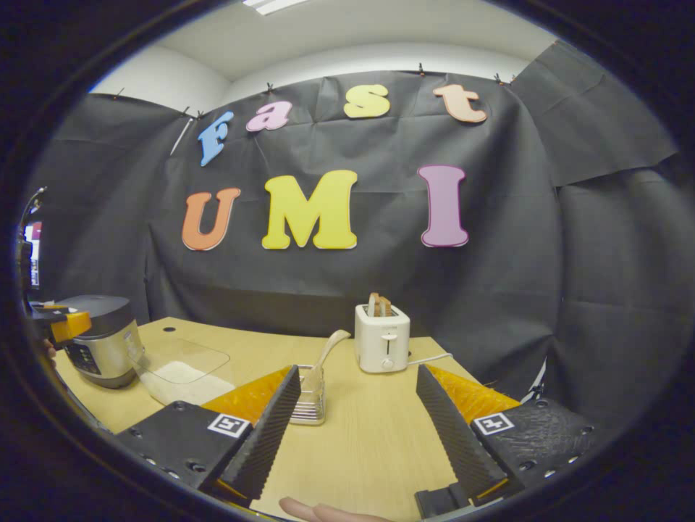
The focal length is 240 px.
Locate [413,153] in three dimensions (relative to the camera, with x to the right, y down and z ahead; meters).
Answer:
(0.229, -0.443, 0.756)

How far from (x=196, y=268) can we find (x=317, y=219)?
602mm

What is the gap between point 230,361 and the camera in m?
0.560

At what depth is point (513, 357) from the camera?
1.954 ft

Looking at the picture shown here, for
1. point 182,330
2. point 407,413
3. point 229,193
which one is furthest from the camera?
point 229,193

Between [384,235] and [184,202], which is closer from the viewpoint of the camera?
[384,235]

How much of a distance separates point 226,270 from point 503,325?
3.469ft

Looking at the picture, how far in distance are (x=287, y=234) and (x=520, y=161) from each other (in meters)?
0.917

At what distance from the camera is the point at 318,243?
812 millimetres

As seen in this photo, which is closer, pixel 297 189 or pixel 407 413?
pixel 407 413

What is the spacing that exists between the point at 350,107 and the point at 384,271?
2.634 feet

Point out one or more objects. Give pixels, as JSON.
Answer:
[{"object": "wire chopstick holder", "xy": [310, 395]}]

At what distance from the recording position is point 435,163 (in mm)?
729

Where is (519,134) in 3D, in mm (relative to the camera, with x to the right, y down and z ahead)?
(650, -582, 614)

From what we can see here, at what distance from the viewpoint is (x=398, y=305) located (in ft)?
2.520

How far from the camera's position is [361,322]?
1.809ft

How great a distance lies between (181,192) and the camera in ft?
3.167

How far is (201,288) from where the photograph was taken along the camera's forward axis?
894 millimetres
